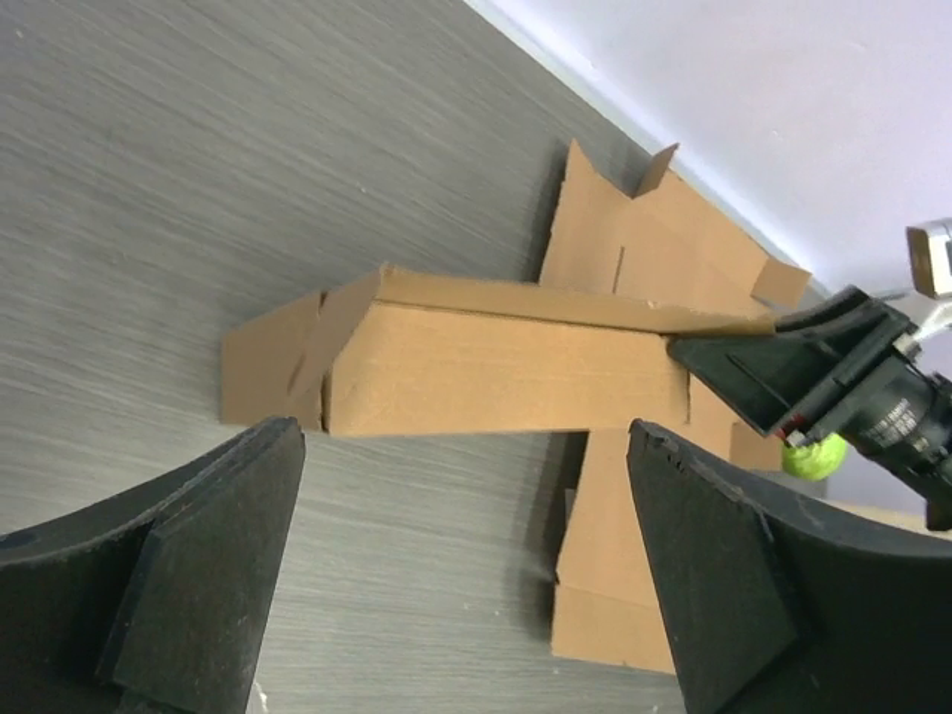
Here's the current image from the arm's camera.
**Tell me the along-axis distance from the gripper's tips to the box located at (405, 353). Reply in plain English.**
Measured along the approach axis, the fingertips are short of the box located at (405, 353) by 9.0 cm.

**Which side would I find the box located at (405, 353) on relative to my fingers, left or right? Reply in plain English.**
In the photo, the box located at (405, 353) is found to the left of the gripper.

